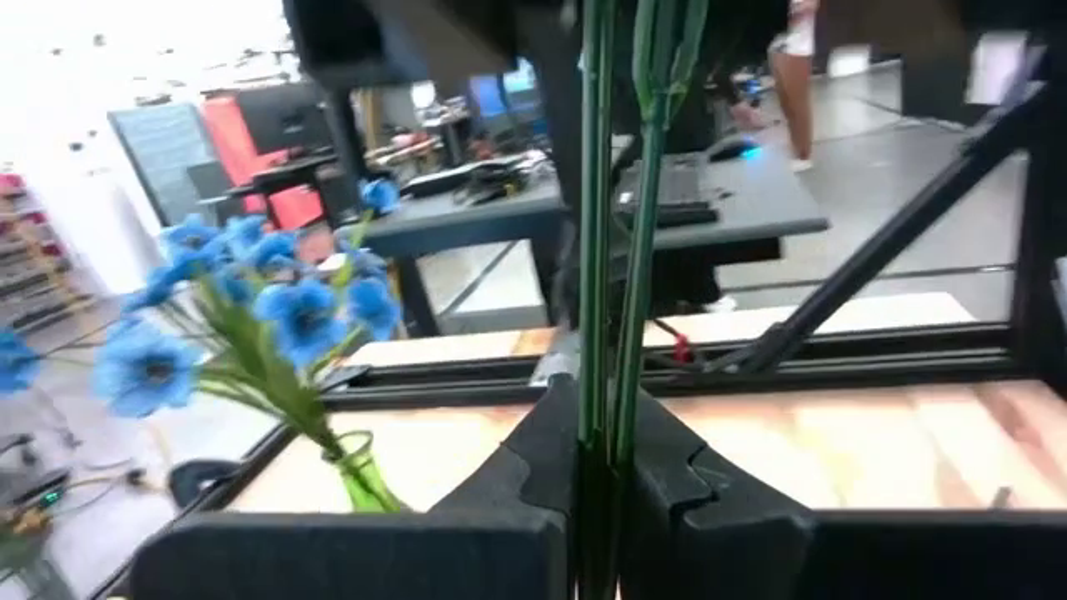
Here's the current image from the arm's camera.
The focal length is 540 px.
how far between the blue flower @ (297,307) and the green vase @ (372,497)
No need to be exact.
20 centimetres
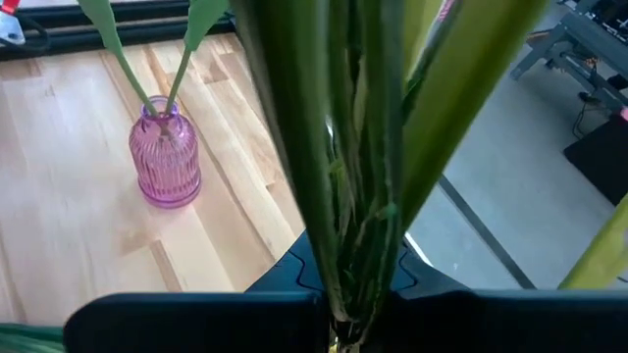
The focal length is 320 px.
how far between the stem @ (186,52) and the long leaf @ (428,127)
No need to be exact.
20 centimetres
